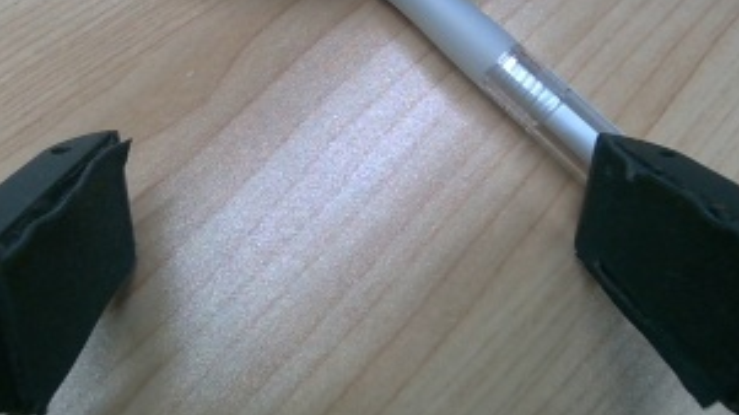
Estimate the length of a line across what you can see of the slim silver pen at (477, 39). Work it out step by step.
Real size ≈ 1.1 cm
Edge pixels: (455, 64), (493, 22)
Size in the image = √((493 − 455)² + (64 − 22)²) = 57 px
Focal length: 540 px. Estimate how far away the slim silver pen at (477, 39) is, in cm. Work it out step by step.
Depth = focal length × real size ÷ size in the image = 540 × 1.1 ÷ 57 = 10.4 cm
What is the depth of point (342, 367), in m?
0.092
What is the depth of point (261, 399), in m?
0.089
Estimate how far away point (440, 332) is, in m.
0.094
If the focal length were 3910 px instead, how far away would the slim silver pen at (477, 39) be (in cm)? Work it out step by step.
Depth = focal length × real size ÷ size in the image = 3910 × 1.1 ÷ 57 = 75.5 cm
